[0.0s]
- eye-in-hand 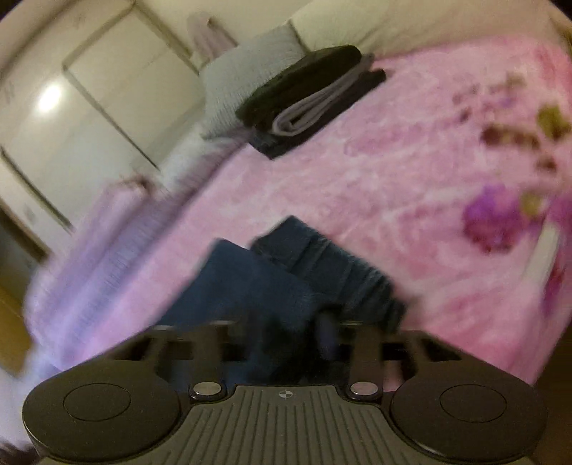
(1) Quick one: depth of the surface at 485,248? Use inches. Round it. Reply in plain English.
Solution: 6 in.
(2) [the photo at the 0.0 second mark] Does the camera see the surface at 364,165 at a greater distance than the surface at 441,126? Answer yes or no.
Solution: Yes
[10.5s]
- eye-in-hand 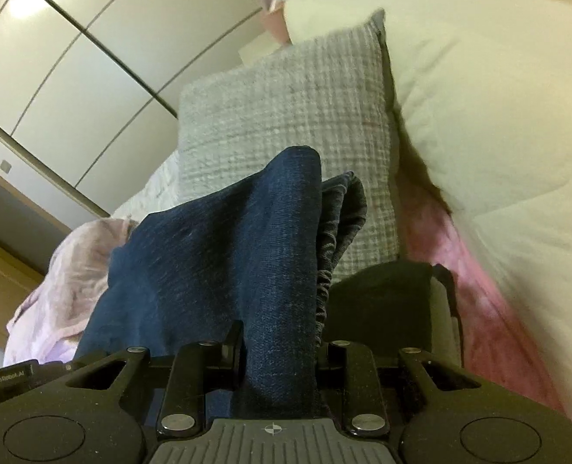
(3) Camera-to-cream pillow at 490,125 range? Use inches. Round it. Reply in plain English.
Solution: Depth: 8 in.
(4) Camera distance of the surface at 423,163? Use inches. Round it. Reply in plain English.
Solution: Somewhere near 15 in.
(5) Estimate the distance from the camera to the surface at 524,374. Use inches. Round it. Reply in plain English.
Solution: It's 10 in away.
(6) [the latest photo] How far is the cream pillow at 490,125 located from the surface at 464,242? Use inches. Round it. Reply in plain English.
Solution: Best guess: 8 in.
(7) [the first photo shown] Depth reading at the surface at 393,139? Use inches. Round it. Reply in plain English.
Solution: That's 11 in.
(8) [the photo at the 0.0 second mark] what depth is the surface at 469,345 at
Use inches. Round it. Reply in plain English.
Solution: Close to 5 in.
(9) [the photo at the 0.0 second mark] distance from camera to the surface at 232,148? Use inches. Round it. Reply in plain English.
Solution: Approximately 29 in.
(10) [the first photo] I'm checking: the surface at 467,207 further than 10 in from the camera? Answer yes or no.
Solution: No
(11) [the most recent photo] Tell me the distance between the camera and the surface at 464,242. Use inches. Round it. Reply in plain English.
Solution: It's 15 in away.
